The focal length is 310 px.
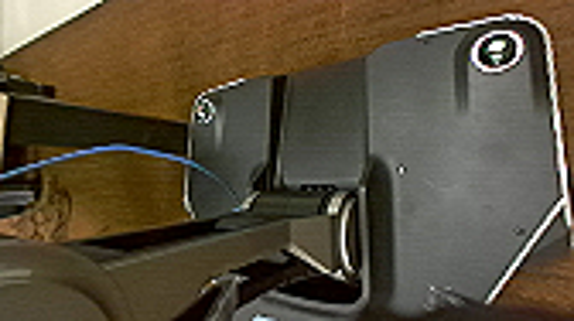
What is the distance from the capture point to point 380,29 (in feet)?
2.22

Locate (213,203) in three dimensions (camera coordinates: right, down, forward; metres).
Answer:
(-0.152, 0.090, 0.647)

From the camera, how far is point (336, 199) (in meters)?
0.41

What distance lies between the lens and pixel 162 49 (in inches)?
44.02

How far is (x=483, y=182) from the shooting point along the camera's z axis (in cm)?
39.8

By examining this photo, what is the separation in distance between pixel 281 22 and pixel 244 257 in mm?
698

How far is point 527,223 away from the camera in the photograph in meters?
0.37

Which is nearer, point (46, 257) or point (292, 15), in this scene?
point (46, 257)

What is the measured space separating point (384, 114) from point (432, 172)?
11.1 centimetres

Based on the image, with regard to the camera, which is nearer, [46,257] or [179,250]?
[46,257]

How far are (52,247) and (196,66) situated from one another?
3.107 feet

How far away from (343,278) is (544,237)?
0.24 m

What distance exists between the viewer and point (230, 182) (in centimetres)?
62.6

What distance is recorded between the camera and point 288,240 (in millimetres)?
333

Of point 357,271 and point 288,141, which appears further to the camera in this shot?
point 288,141

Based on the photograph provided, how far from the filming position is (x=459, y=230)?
1.320 feet

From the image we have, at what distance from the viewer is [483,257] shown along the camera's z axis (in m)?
0.39

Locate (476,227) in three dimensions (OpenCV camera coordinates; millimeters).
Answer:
(243, 86, 394)

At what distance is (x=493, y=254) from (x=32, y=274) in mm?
446

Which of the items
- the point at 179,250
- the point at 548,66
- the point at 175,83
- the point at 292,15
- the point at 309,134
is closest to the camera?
the point at 179,250

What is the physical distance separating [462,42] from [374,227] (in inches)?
11.24

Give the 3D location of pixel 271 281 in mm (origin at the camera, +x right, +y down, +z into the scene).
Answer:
(-16, 128, 325)

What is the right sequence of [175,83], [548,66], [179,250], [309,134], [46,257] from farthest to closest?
[175,83] → [309,134] → [548,66] → [179,250] → [46,257]
